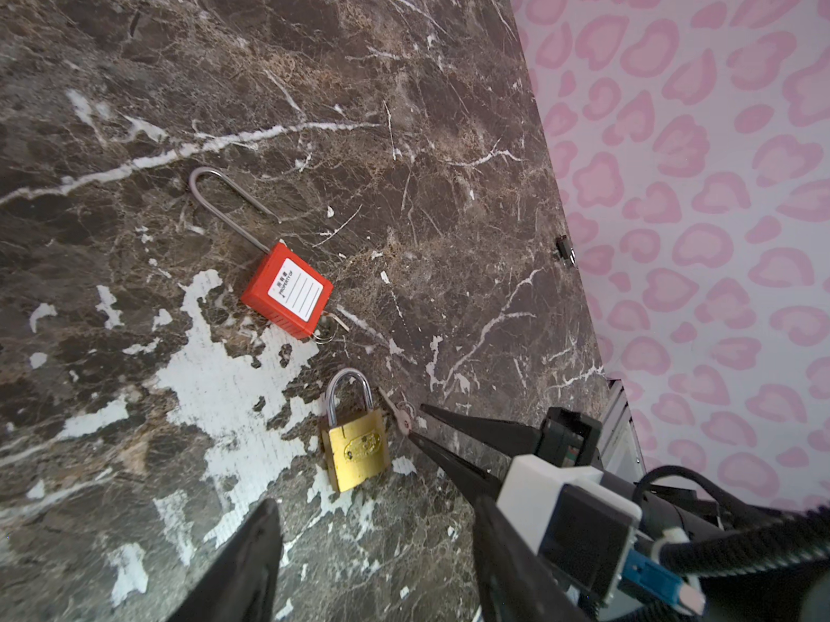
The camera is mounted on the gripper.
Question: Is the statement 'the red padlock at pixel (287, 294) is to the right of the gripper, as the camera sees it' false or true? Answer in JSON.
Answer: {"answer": "false"}

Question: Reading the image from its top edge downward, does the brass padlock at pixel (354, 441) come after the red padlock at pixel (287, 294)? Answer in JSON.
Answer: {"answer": "yes"}

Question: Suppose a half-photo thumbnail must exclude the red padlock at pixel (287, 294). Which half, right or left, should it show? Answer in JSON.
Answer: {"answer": "right"}

